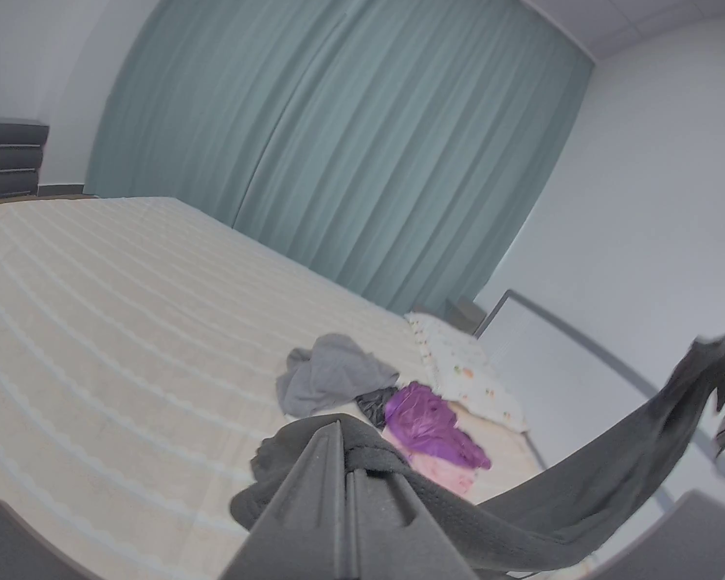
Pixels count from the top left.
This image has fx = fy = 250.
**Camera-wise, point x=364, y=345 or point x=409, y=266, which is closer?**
point x=364, y=345

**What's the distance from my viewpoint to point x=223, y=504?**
227 millimeters

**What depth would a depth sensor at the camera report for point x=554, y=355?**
873 millimeters

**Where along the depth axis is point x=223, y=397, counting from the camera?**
376 millimeters

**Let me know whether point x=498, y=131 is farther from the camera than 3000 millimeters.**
no

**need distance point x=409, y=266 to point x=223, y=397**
1399 millimeters

